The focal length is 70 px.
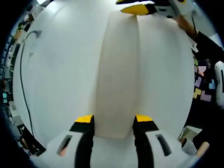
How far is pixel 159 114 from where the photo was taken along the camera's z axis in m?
0.120

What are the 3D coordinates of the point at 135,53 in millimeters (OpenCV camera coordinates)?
(29, -40, 92)

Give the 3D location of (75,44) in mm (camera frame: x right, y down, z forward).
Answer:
(-81, -82, 122)

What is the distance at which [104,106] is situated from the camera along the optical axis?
3.46 inches

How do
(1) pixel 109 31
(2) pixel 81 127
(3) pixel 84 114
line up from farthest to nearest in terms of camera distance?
(3) pixel 84 114
(1) pixel 109 31
(2) pixel 81 127

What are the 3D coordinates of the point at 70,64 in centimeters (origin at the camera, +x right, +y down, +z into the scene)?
(-8.6, -3.6, 12.1)

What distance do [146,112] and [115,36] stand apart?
0.137m

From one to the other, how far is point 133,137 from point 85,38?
0.228 m

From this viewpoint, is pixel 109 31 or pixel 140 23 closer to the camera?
pixel 109 31

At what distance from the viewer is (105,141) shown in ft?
0.385

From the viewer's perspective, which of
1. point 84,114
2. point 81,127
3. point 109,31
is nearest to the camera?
point 81,127

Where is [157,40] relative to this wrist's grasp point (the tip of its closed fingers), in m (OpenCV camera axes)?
(0.102, -0.147, 0.001)

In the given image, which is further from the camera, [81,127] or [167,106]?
[167,106]

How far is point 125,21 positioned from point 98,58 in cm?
8.3

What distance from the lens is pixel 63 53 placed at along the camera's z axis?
0.399 feet

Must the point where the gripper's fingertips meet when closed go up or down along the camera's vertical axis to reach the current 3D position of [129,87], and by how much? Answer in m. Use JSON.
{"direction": "up", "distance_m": 0.045}

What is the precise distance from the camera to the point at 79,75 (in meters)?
0.121

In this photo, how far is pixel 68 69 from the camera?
12.1 cm

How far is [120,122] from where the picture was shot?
0.087 metres

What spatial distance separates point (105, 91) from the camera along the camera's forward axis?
88 mm

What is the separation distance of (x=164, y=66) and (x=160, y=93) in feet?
0.178

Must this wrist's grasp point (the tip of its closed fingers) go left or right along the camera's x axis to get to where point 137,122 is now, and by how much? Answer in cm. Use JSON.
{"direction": "right", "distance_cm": 3.3}

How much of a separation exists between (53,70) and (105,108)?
0.462 ft

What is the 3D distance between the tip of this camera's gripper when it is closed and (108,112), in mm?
39

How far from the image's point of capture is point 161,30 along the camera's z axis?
0.127 m

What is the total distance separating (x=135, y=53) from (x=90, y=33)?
107 mm

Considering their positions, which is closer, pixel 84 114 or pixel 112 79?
pixel 112 79
